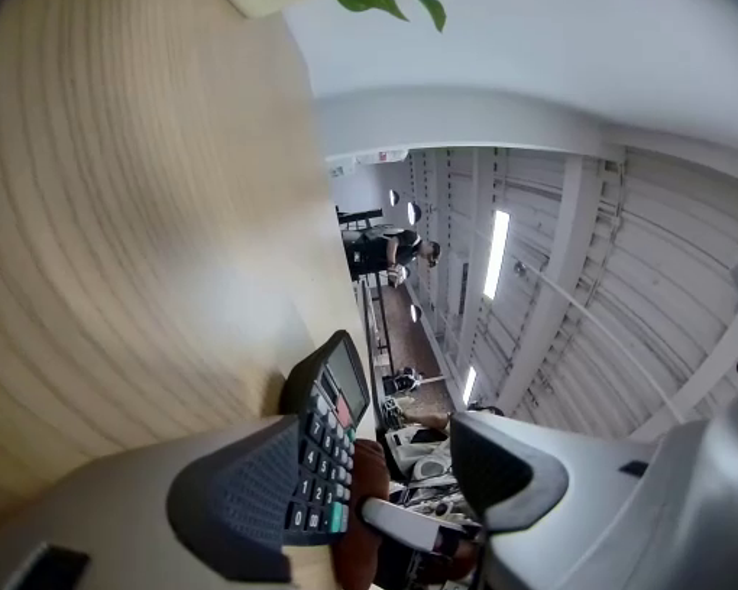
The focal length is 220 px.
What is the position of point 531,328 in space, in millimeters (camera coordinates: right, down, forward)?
(2003, 396, 2295)

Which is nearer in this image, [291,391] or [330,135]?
[291,391]

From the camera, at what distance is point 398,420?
1146 mm

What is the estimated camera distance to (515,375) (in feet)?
8.852

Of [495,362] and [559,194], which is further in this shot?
[495,362]

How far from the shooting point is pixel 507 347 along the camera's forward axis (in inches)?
120.97

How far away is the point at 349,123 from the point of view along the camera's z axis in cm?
89.6

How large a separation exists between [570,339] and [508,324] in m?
1.074

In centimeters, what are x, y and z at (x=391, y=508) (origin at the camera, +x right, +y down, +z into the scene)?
(1.9, 18.3, 13.8)

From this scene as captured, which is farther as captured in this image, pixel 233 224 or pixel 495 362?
pixel 495 362

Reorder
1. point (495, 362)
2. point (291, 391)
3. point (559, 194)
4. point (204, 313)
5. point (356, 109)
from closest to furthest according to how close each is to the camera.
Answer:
point (204, 313)
point (291, 391)
point (356, 109)
point (559, 194)
point (495, 362)

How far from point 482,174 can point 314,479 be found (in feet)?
12.149

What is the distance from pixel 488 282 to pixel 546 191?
1.339 m

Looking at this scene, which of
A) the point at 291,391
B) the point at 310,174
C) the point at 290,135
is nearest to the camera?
the point at 291,391

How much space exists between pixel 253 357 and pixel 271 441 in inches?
2.08

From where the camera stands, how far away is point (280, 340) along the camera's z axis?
0.477ft

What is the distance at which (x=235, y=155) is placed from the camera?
10.9 centimetres

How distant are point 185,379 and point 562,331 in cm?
312.5

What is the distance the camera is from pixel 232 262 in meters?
0.102

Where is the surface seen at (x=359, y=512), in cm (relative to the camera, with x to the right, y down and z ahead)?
(-0.9, 19.3, 14.1)

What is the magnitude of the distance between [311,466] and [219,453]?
86mm

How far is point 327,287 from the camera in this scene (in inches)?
13.84

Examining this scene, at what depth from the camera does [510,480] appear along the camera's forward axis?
56 mm
